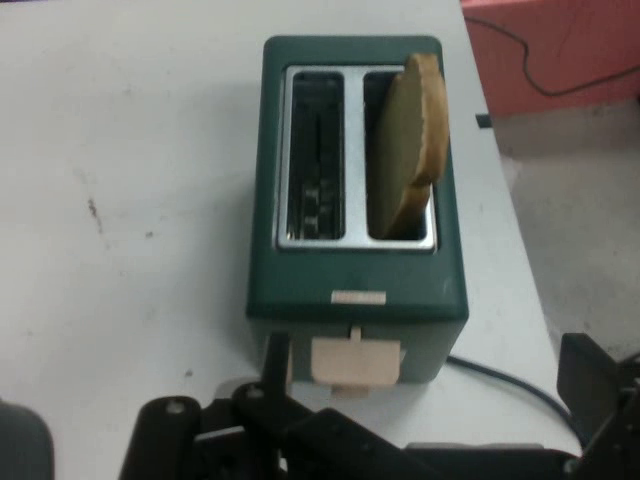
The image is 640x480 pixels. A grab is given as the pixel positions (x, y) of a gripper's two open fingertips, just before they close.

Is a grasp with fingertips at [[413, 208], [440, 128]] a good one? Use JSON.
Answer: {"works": false, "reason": "finger_hits_object"}

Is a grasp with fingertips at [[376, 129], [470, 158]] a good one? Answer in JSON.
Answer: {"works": true}

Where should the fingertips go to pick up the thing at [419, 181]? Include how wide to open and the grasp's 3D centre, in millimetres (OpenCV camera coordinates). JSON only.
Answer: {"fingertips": [[387, 125], [455, 124]], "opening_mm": 41, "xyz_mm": [61, -70, 368]}

